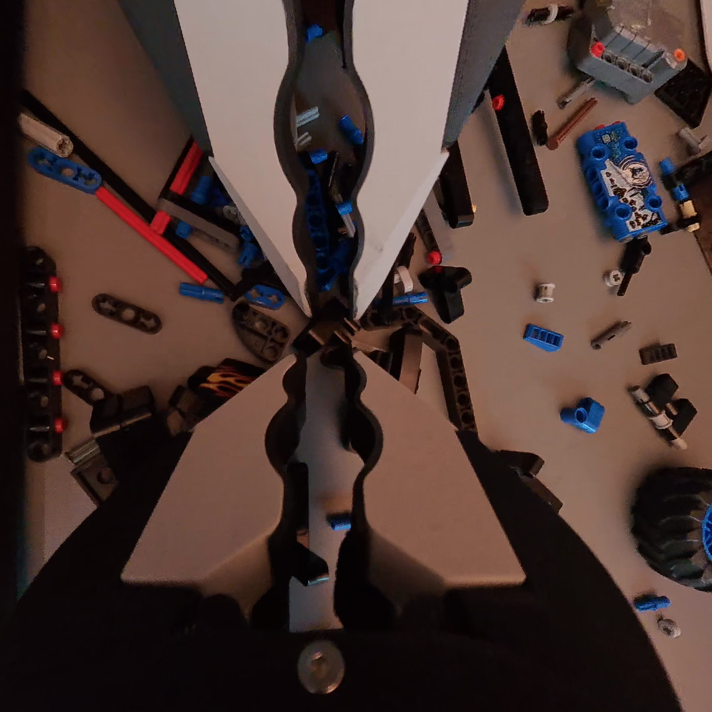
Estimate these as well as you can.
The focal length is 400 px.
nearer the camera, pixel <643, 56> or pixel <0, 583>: Pixel <0, 583>.
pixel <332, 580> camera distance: 5.9 inches.
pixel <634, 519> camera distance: 7.9 inches.
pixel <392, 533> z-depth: 2.7 inches.
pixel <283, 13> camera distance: 3.7 inches.
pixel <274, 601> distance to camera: 5.2 inches.
